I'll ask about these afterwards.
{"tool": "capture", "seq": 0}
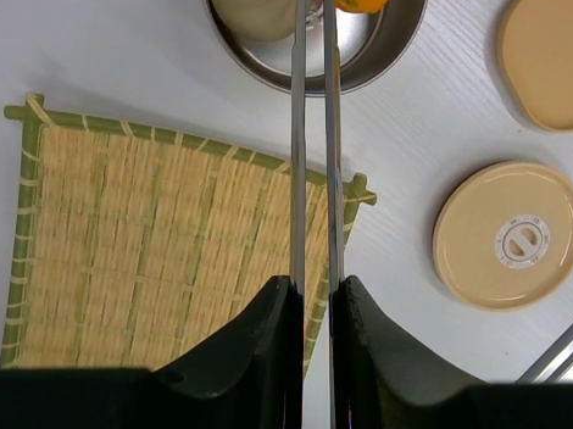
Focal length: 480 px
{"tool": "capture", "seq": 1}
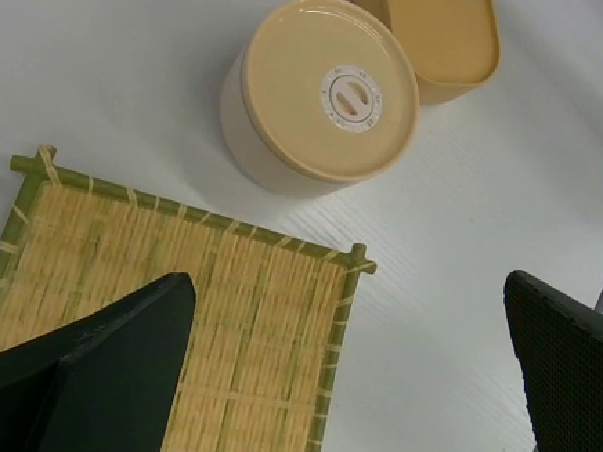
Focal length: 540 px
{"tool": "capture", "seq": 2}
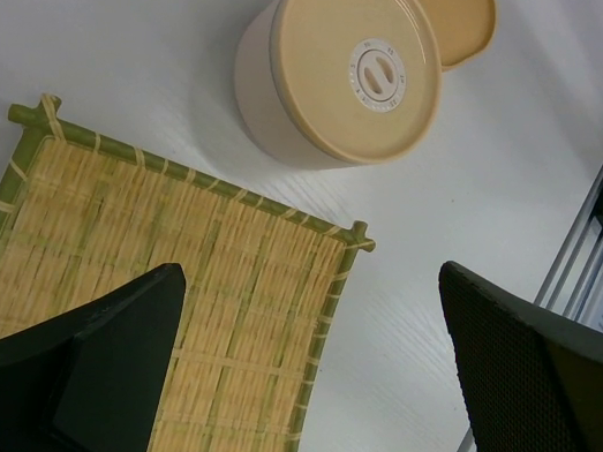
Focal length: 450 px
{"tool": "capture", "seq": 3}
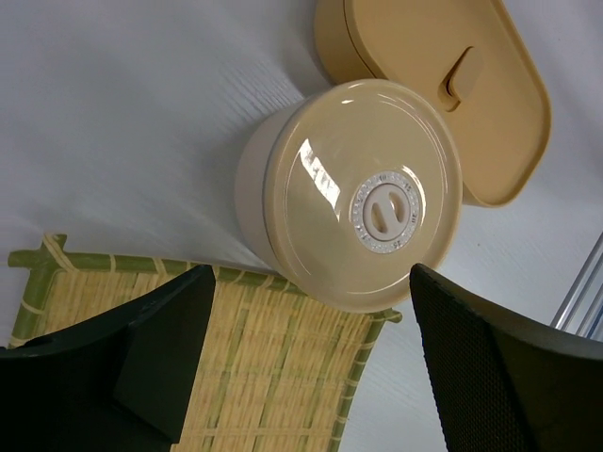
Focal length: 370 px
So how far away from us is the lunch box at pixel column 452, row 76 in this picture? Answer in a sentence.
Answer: The camera sees the lunch box at pixel column 452, row 76 at a depth of 22.4 centimeters.
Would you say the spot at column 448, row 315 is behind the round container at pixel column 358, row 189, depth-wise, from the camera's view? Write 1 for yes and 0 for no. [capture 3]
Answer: 0
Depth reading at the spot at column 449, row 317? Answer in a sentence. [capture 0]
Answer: Relative to the camera, the spot at column 449, row 317 sits at a depth of 36.8 centimeters.
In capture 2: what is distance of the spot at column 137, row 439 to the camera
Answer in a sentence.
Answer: The camera is separated from the spot at column 137, row 439 by 11.5 centimeters.
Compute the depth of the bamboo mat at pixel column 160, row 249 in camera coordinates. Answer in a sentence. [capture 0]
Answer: The estimated depth of the bamboo mat at pixel column 160, row 249 from the camera is 32.7 centimeters.
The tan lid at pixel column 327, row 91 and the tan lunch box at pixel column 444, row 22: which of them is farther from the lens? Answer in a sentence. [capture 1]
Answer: Given the tan lid at pixel column 327, row 91 and the tan lunch box at pixel column 444, row 22, the farther one from the lens is the tan lunch box.
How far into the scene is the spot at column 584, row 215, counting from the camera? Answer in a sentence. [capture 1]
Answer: The camera depth at the spot at column 584, row 215 is 49.0 centimeters.
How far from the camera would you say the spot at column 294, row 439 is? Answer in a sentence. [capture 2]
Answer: Relative to the camera, the spot at column 294, row 439 sits at a depth of 30.1 centimeters.
